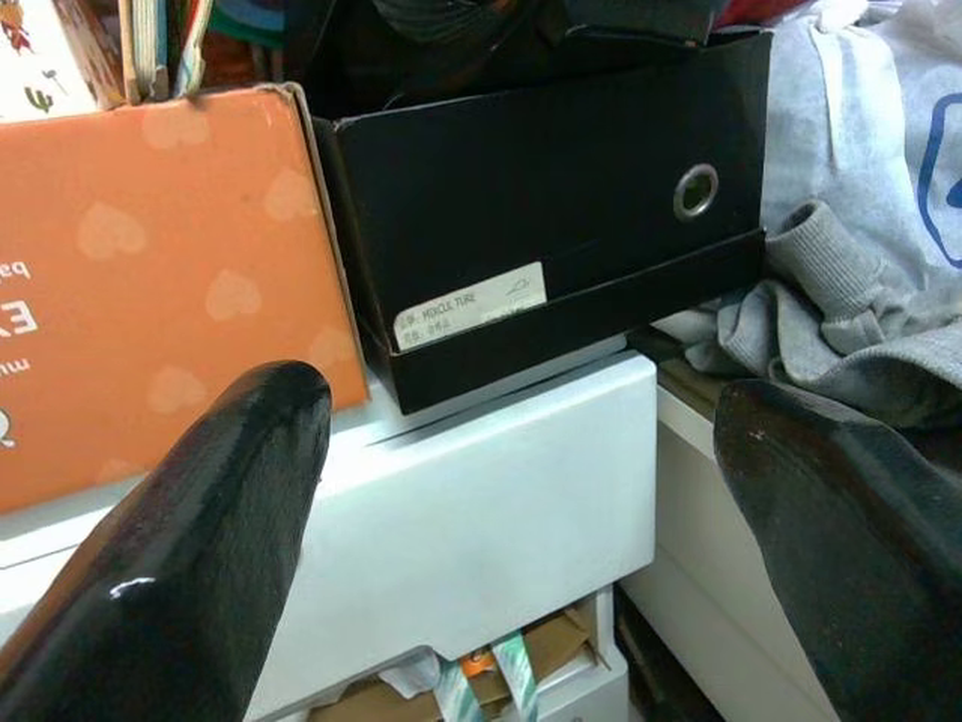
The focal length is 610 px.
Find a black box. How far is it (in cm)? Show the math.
Location: (620, 181)
Edge pixels: (543, 86), (593, 340)
Apparent size = √((593 − 543)² + (340 − 86)²) = 259 px
Actual size ≈ 11.6 cm
Distance = focal length × actual size / apparent size = 610 × 11.6 / 259 = 27.3 cm
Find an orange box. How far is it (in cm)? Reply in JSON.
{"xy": [169, 256], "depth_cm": 22.3}
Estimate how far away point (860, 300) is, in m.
0.28
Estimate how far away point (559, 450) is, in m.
0.32
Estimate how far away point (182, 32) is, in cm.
20.4
